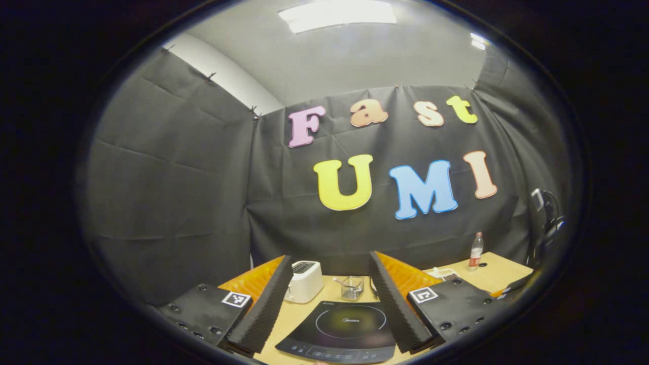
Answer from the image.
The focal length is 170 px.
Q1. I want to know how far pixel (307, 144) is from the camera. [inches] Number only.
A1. 42.4

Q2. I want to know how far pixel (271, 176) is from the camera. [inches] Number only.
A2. 42.6

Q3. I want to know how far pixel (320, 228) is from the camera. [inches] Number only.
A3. 35.7

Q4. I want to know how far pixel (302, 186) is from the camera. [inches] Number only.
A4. 39.3

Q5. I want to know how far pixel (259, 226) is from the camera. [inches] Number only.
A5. 39.4

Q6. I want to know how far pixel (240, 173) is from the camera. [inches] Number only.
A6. 40.8

